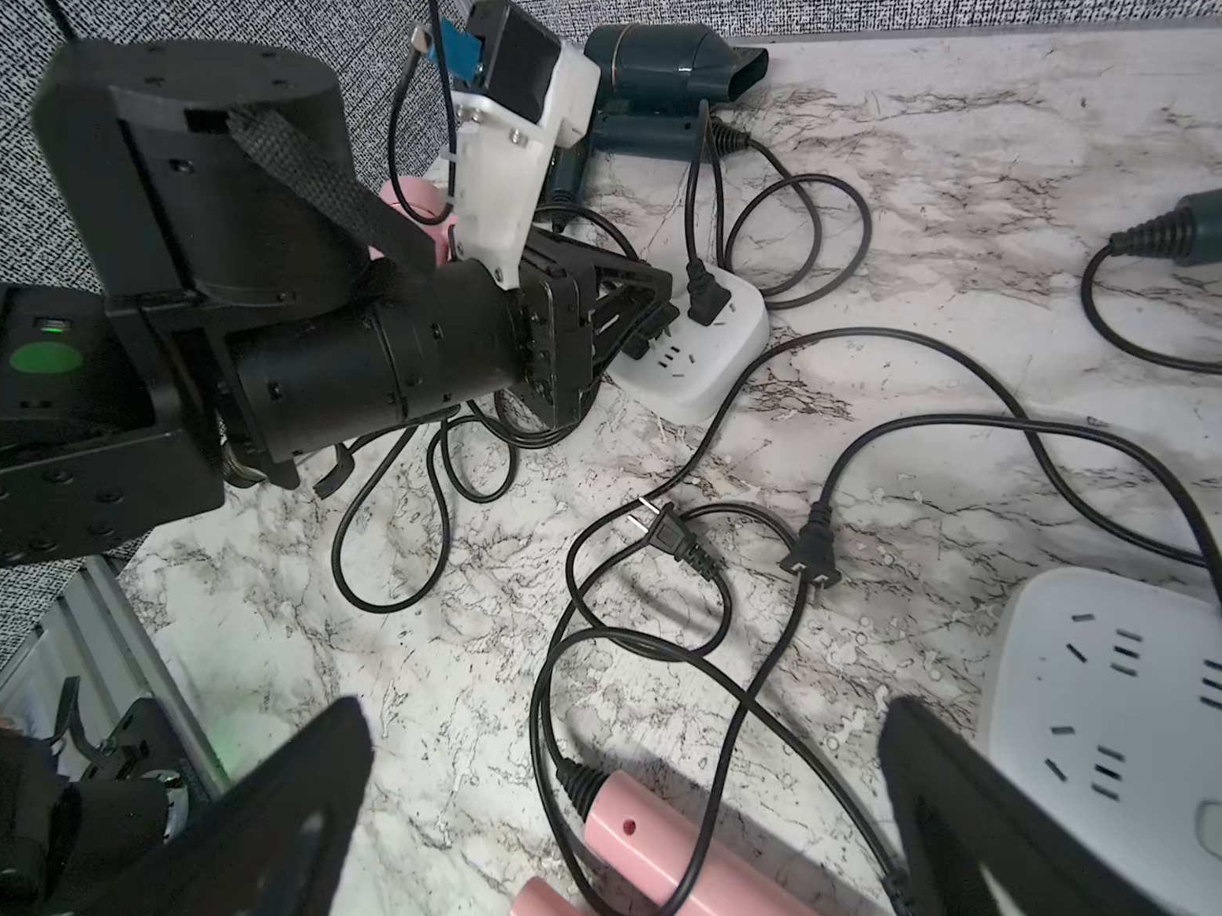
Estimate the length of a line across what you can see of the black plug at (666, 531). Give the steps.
Physical size ≈ 5.8 cm
Edge pixels: (640, 499), (706, 578)
Apparent size = √((706 - 640)² + (578 - 499)²) = 103 px
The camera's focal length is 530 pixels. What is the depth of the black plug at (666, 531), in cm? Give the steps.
Depth = focal length · physical size / apparent size = 530 · 5.8 / 103 = 29.8 cm
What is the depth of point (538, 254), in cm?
22.3
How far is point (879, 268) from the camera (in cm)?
35.7
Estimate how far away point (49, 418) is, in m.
0.148
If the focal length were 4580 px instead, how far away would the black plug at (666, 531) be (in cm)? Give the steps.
Depth = focal length · physical size / apparent size = 4580 · 5.8 / 103 = 257.9 cm
